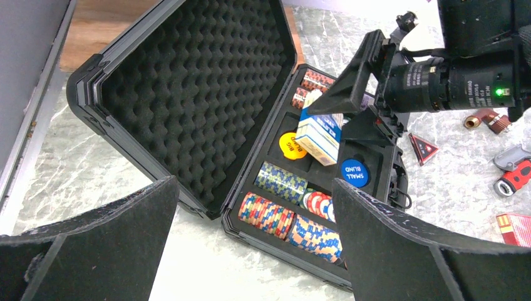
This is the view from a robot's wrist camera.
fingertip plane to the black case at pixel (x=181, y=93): 6.2 inches
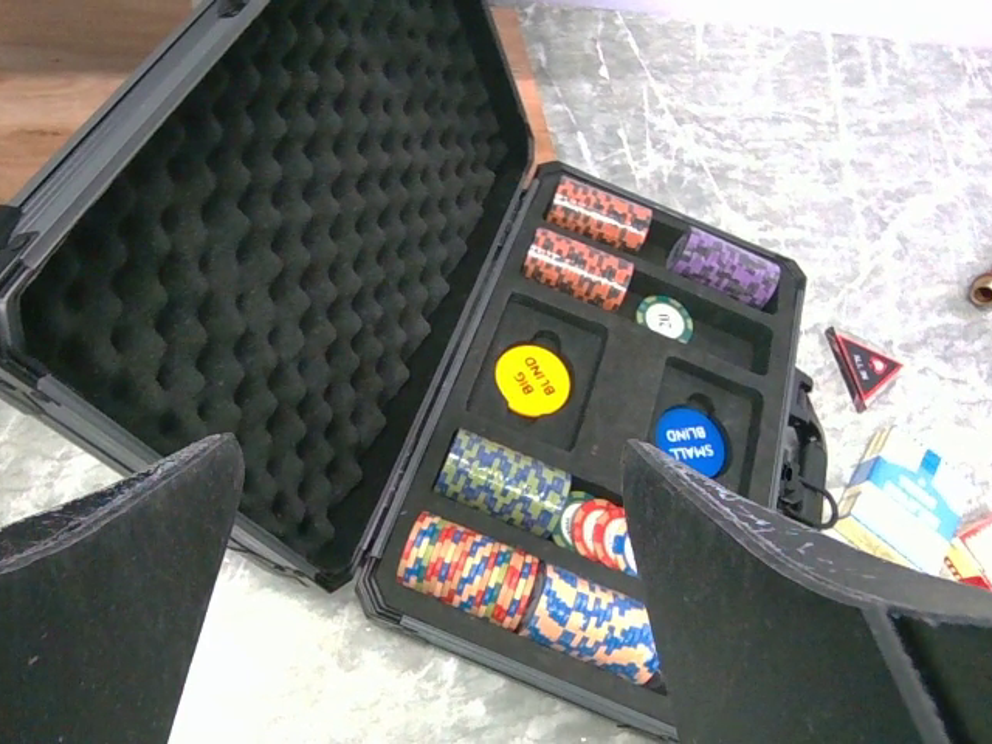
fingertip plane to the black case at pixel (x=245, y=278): 5.3 inches
